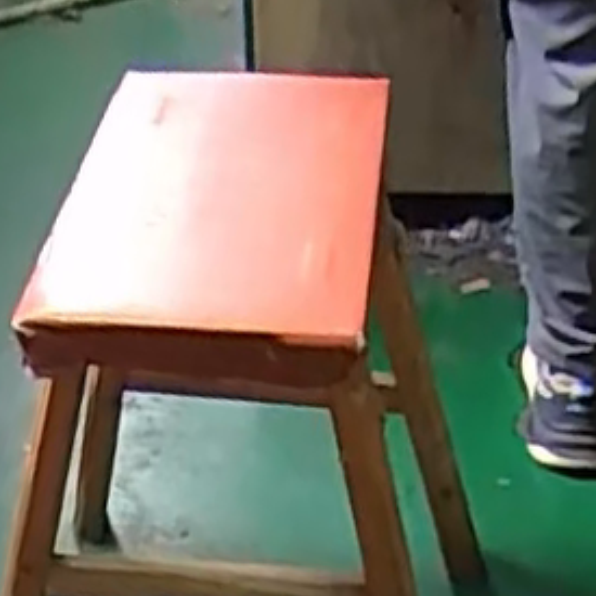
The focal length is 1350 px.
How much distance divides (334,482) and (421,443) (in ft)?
0.59

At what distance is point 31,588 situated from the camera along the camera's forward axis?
1.08 m

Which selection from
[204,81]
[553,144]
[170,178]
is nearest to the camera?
[170,178]

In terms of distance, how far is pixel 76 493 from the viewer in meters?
1.40

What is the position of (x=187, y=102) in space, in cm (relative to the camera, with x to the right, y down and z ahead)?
(-9.2, -16.3, 112.5)

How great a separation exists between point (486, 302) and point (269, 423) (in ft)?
1.49

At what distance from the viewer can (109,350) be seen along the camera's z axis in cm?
87.5

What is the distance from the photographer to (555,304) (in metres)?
1.44

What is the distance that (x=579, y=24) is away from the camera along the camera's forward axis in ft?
4.30

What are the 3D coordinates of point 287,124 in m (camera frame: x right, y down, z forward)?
(-0.009, -0.145, 1.131)

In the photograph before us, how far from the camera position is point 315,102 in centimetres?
112.1

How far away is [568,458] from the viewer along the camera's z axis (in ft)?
4.87

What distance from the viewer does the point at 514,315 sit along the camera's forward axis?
1.76 meters

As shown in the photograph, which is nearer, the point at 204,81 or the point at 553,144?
the point at 204,81

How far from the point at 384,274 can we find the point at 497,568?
1.179 ft

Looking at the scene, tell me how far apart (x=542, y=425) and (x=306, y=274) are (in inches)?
26.06

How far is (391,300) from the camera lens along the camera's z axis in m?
1.23

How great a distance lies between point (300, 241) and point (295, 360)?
0.10 metres

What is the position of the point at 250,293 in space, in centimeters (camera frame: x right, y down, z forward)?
(-3.1, -0.3, 87.8)

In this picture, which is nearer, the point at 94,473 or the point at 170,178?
the point at 170,178

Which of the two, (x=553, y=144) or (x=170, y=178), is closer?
(x=170, y=178)

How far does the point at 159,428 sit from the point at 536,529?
439mm

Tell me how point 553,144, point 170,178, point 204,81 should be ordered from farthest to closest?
point 553,144
point 204,81
point 170,178
